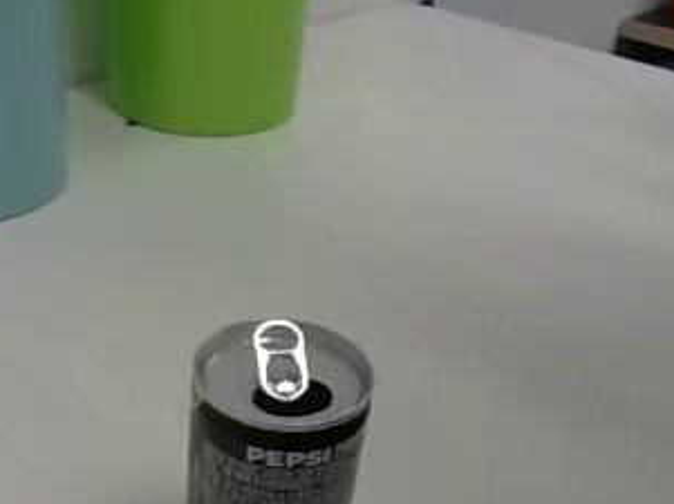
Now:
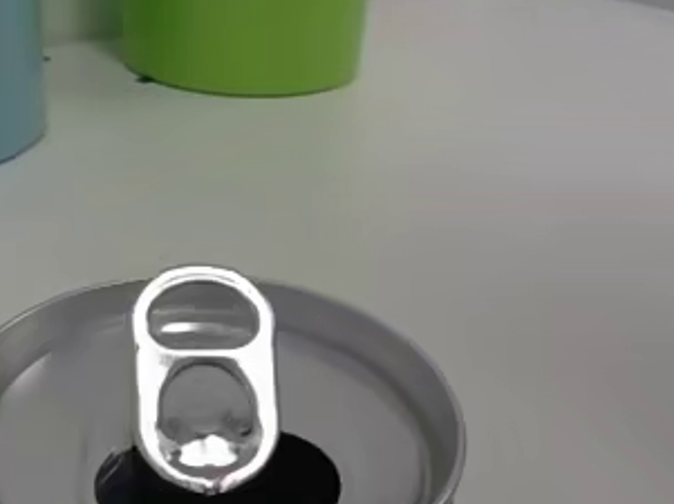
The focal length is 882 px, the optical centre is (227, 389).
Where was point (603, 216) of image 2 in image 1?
[474, 227]
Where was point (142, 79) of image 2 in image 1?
[129, 122]
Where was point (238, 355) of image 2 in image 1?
[292, 352]
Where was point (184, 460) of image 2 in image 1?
[277, 390]
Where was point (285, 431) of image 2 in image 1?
[311, 378]
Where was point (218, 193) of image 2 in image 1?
[207, 222]
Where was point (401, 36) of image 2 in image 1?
[326, 71]
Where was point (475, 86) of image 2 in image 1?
[385, 118]
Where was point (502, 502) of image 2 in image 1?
[405, 419]
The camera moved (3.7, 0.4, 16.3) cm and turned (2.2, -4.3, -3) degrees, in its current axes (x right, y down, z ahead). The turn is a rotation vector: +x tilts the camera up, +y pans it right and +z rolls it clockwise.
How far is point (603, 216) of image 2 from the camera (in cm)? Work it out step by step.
Same point in image 1: (474, 227)
Lens distortion: small
Corrected for the turn = (474, 227) rotated by (-2.2, 4.3, 3) degrees = (553, 273)
Shift in y = 273 − 216 = 57 px
Pixels from centre = 273 − 389 = -116 px
Depth = (focal length × move down − pixels from centre × move ahead) ÷ shift = (882 × 0.4 − (-116) × 16.3) ÷ 57 = (352.8 − (-1890.8)) ÷ 57 = 2243.6 ÷ 57 = 39.4 cm
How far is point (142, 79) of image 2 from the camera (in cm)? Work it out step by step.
Same point in image 1: (129, 122)
Lens distortion: small
Corrected for the turn = (129, 122) rotated by (-2.2, 4.3, 3) degrees = (209, 157)
Shift in y = 157 − 79 = 78 px
Pixels from centre = 157 − 389 = -232 px
Depth = (focal length × move down − pixels from centre × move ahead) ÷ shift = (882 × 0.4 − (-232) × 16.3) ÷ 78 = (352.8 − (-3781.6)) ÷ 78 = 4134.4 ÷ 78 = 53.0 cm
